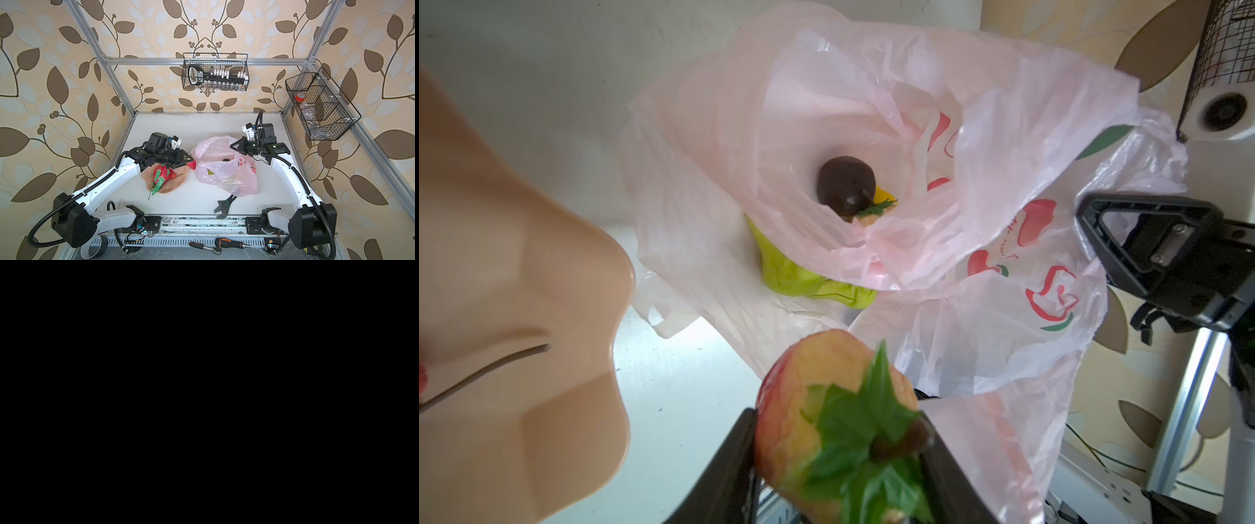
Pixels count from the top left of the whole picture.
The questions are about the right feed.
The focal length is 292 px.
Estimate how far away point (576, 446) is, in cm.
15.0
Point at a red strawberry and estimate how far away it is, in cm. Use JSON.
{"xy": [816, 408], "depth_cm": 6.8}
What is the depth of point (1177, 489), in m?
0.530
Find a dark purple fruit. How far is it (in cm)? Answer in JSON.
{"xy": [845, 184], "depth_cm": 28.8}
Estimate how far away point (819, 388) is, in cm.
7.0
